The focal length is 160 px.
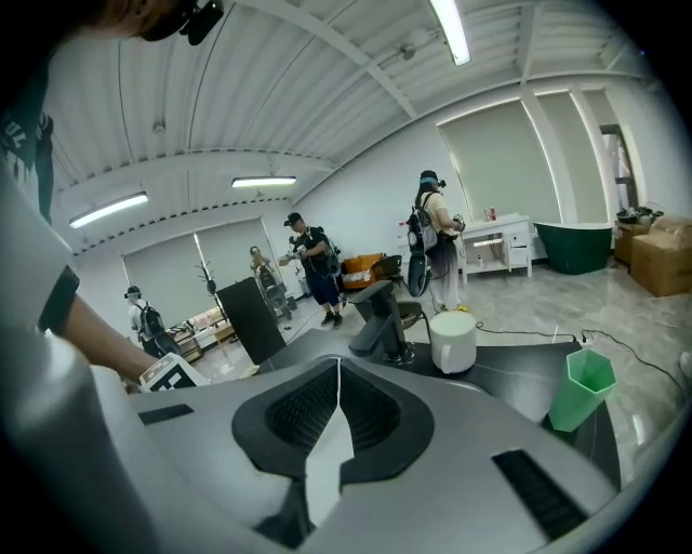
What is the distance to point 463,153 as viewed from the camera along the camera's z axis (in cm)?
187.7

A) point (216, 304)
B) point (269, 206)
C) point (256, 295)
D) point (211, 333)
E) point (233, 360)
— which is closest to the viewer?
point (256, 295)

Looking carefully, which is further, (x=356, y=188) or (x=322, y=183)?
(x=322, y=183)

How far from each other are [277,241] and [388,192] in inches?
120.67

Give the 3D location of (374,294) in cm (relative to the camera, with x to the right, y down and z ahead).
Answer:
(6.1, 3.3, 31.0)

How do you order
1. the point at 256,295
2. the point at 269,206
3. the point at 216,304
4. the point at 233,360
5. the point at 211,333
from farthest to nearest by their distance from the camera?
the point at 269,206 → the point at 216,304 → the point at 211,333 → the point at 233,360 → the point at 256,295

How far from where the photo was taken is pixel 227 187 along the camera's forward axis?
100.45 inches

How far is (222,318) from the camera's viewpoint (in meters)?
3.209

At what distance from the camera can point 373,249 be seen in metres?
3.416

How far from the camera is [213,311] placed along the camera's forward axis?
3.114 meters

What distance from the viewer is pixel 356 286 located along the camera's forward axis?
128.59 inches

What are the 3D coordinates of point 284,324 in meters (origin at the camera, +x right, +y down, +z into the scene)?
(-1.101, 0.882, 2.959)

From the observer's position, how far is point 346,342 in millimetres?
510

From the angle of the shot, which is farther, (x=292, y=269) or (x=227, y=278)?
(x=292, y=269)

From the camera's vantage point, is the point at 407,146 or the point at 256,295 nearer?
the point at 256,295

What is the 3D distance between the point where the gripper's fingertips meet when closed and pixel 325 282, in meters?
2.049

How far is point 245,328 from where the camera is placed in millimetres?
1341

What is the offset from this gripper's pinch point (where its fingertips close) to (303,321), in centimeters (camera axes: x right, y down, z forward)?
(-70.1, 73.9, 273.1)

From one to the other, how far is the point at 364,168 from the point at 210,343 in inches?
193.95

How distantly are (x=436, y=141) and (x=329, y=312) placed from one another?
3.304m

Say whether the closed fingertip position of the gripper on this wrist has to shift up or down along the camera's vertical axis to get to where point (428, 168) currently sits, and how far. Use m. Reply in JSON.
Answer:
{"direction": "up", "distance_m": 1.884}

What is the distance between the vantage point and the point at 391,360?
1.132ft

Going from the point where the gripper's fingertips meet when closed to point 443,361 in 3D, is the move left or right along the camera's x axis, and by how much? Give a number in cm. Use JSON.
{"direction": "right", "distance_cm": 17.0}

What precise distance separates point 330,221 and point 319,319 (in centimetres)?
237.4

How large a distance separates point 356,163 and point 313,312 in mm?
3142

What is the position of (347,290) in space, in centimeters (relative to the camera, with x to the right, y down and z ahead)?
(10.7, 28.7, 364.9)

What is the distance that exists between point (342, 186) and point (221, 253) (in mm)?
3153
